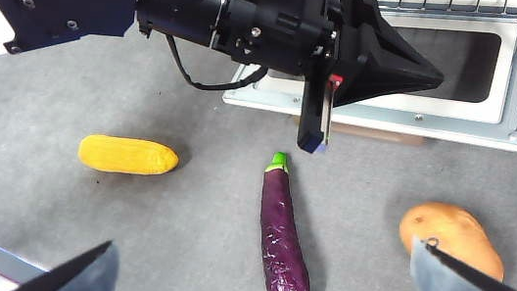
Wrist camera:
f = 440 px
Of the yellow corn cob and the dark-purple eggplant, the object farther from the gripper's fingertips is the yellow corn cob.
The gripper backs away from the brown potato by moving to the left.
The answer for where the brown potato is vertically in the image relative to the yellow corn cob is down.
